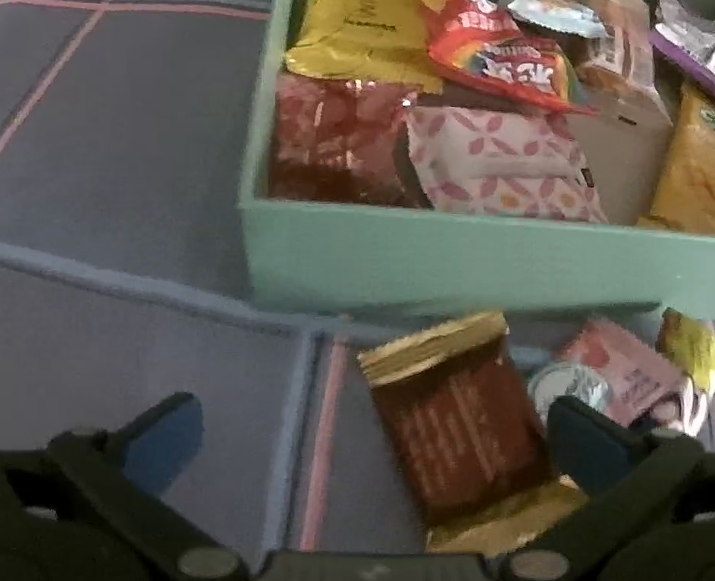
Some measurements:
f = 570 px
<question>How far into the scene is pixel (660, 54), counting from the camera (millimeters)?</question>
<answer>260 millimeters.</answer>
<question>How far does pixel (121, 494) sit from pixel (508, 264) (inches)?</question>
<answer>4.9 inches.</answer>
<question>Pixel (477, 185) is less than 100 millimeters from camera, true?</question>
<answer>No.</answer>
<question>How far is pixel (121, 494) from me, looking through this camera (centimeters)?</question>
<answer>7.5 centimeters.</answer>
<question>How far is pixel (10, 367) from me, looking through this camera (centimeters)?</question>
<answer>16.6 centimeters.</answer>
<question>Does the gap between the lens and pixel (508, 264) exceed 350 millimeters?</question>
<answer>No.</answer>
